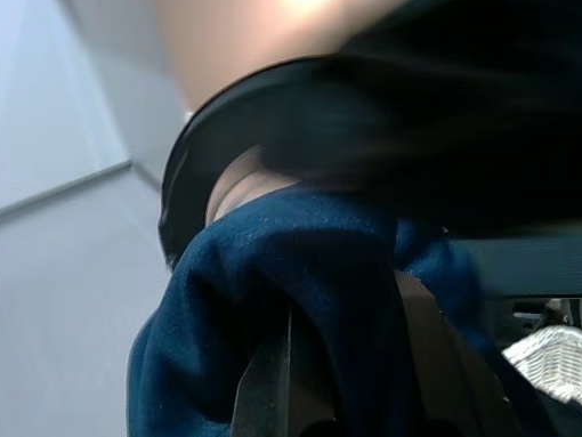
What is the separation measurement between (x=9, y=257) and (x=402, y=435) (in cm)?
166.6

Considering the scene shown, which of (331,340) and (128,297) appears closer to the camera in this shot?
(331,340)

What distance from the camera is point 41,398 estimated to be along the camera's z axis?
94.2cm

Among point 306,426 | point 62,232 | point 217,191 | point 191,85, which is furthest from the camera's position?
point 62,232

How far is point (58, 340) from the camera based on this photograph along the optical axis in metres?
1.088

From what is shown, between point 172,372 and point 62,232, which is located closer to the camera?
point 172,372

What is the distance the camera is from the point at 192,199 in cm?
49.6

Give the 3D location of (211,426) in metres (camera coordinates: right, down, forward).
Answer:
(-0.016, 0.043, 0.091)

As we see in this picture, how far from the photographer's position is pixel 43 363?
1028mm

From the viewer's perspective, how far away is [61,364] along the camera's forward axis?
1.017m

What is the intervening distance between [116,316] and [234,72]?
0.699 m

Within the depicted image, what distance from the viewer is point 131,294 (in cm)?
119.8

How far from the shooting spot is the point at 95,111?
1.743m

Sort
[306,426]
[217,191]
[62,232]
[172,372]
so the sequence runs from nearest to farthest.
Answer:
[306,426] → [172,372] → [217,191] → [62,232]

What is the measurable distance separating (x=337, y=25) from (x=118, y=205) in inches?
51.73

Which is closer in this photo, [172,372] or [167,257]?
[172,372]

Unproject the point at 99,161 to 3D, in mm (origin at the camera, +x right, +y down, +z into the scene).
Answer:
(-767, -228, 1825)

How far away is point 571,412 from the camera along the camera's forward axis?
380 mm

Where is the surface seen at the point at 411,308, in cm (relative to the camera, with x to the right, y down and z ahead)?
(2.4, 1.8, 8.9)

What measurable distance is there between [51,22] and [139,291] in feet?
3.352

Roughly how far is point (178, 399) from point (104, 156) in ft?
6.238

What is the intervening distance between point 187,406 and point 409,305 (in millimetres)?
51

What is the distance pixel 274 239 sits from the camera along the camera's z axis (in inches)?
3.44
